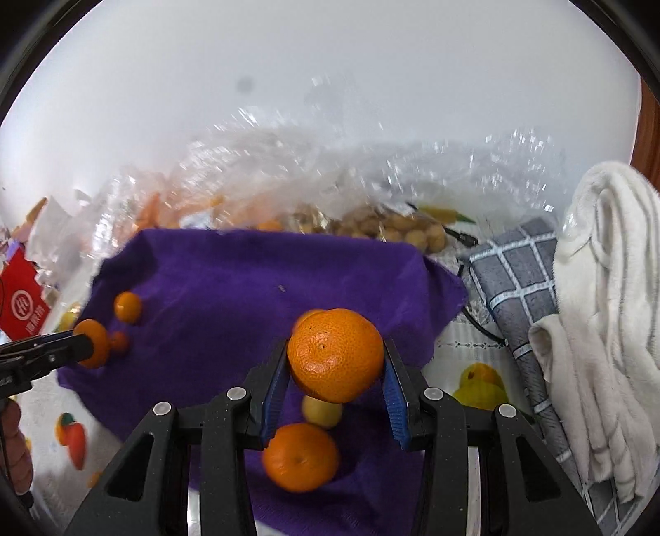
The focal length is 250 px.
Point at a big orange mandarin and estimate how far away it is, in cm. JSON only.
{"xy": [335, 349], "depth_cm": 9.5}
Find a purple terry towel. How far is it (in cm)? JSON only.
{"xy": [218, 296], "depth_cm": 21.7}
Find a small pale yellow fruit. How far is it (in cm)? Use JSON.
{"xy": [321, 414], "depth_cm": 12.8}
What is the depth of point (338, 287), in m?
0.212
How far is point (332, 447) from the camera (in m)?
0.113
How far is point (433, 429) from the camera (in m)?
0.062
